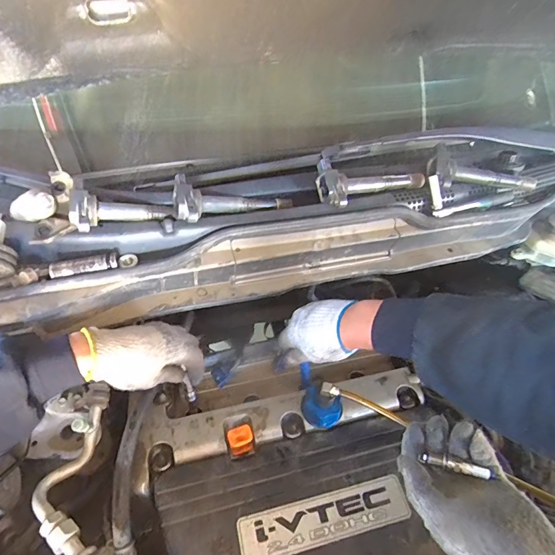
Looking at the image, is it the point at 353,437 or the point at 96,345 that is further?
the point at 353,437

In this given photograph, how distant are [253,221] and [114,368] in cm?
25.8

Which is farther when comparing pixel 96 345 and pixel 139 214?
pixel 139 214

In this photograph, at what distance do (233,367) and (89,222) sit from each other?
0.318 meters

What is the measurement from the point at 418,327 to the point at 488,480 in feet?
0.544

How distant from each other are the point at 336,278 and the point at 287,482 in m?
0.298

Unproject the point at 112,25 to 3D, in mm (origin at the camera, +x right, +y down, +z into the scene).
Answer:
(-147, -223, 338)

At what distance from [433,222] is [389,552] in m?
0.441

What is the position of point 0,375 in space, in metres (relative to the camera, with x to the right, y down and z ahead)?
(-0.285, 0.101, 0.393)

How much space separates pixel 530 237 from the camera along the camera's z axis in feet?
2.303

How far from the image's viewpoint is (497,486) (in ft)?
1.245

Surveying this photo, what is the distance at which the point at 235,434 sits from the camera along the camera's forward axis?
0.542 m

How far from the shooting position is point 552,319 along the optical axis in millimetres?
341

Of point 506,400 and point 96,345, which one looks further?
point 96,345

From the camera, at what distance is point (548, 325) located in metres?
0.335

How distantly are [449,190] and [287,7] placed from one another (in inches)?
15.21

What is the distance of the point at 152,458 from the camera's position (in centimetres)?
53.0

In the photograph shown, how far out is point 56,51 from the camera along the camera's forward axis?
341mm

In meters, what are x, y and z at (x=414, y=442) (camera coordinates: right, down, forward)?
(0.147, 0.177, 0.409)

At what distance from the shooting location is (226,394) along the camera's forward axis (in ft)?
2.090

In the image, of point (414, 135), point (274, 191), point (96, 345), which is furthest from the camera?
point (414, 135)

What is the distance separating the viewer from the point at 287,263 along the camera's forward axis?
1.855 ft

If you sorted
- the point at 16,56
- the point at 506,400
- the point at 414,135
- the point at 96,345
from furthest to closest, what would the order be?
the point at 414,135, the point at 96,345, the point at 506,400, the point at 16,56
